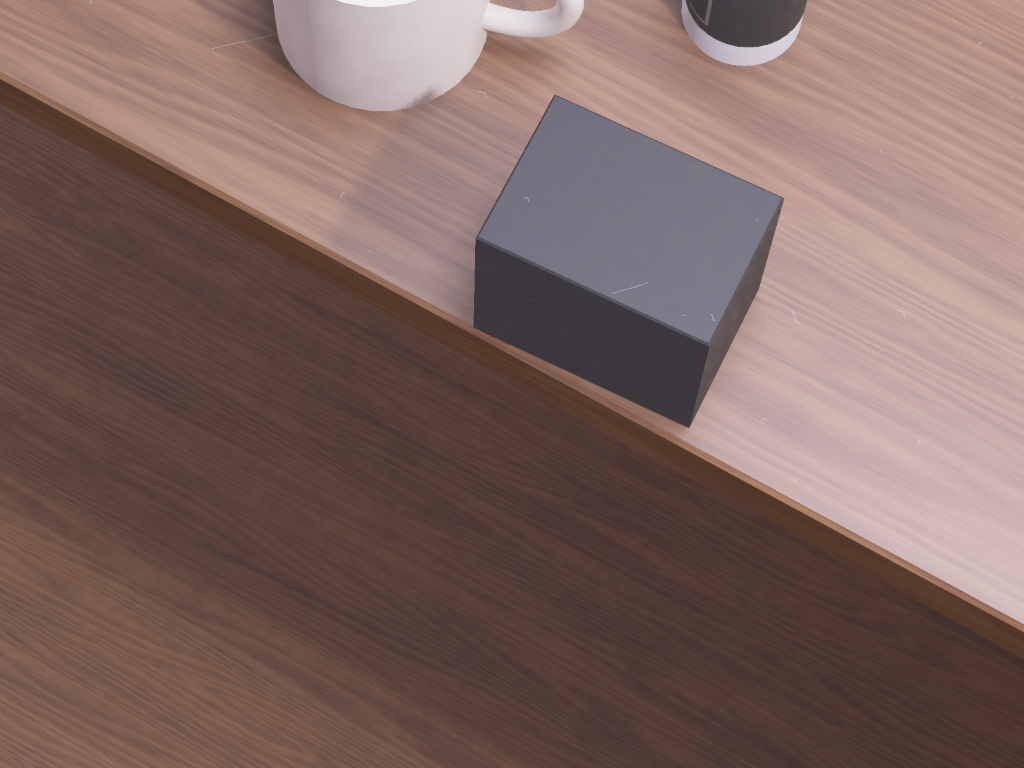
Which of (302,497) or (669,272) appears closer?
(669,272)

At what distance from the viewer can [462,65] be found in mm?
1004

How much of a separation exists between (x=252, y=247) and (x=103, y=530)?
214 millimetres

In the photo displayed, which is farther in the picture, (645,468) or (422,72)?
(645,468)

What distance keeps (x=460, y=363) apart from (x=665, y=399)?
77.4cm

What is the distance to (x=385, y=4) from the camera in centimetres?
93.2

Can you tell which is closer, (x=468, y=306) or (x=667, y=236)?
(x=667, y=236)

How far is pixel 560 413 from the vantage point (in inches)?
67.25

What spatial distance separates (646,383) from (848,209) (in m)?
0.115

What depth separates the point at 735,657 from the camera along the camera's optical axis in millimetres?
1653

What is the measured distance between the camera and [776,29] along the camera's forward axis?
0.996m

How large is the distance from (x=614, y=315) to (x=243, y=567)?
80.2 centimetres

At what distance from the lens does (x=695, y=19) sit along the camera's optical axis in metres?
1.006

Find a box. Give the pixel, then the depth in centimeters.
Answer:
(622, 259), 89.9 centimeters

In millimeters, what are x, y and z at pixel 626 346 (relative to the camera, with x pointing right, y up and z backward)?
(40, 13, -924)

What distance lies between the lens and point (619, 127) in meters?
0.917

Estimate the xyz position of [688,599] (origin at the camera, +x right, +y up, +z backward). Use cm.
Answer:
(11.1, -13.5, -166.6)

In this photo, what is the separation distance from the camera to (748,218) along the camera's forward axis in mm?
906
